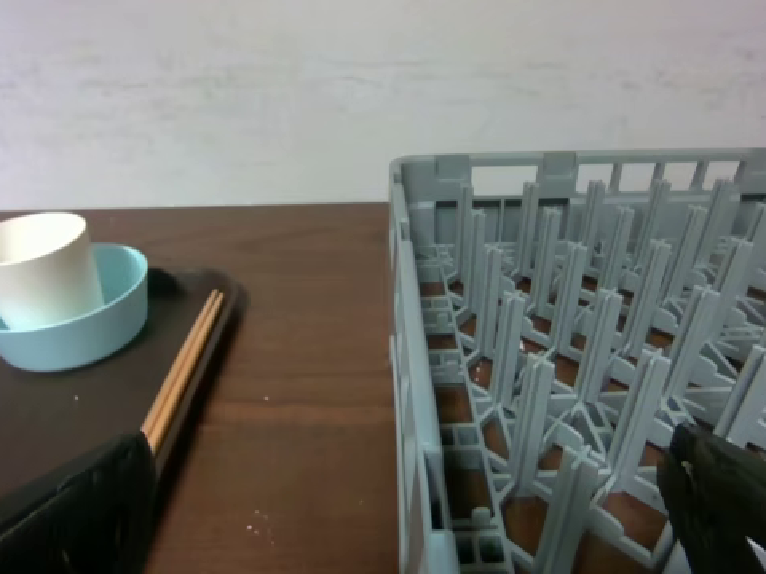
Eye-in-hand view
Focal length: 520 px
If the gripper pushed the white cup at pixel x=55, y=262 sideways away from itself, which way would the white cup at pixel x=55, y=262 slide, left or right, from the camera's view? left
Suppose the bowl at pixel x=64, y=345 gets nudged to the left in the picture; would it end up more centred? no
